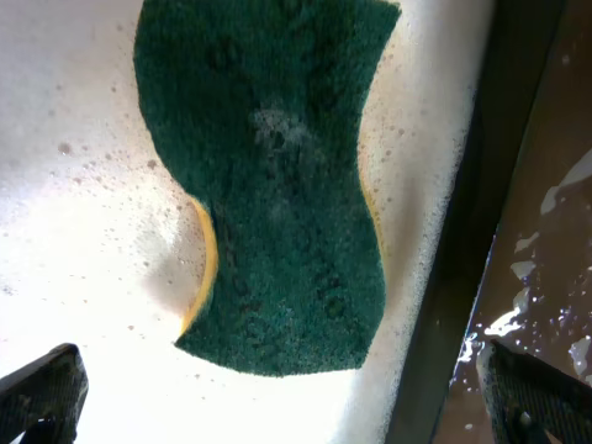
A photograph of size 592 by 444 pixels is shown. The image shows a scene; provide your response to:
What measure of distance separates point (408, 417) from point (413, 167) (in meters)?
0.113

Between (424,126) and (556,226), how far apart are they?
7.4cm

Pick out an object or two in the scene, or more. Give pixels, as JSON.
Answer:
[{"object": "green sponge", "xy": [274, 185]}]

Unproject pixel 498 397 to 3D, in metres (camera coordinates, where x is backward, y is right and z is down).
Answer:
(-0.089, 0.045, 0.039)

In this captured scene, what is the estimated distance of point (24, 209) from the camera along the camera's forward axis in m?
0.138

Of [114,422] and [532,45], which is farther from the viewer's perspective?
[114,422]

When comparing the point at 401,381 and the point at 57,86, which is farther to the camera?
the point at 401,381

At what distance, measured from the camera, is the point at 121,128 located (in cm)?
13.1

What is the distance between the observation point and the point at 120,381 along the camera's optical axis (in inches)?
6.39

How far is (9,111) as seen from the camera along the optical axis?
0.418ft

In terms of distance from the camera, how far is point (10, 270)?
0.145m

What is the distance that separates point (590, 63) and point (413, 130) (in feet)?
0.223

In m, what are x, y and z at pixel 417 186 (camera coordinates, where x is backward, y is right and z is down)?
(-0.143, 0.043, -0.012)

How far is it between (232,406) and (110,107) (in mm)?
127

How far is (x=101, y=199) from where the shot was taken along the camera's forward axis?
0.454 ft

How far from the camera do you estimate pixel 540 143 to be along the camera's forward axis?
0.149 metres

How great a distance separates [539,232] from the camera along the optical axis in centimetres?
16.1
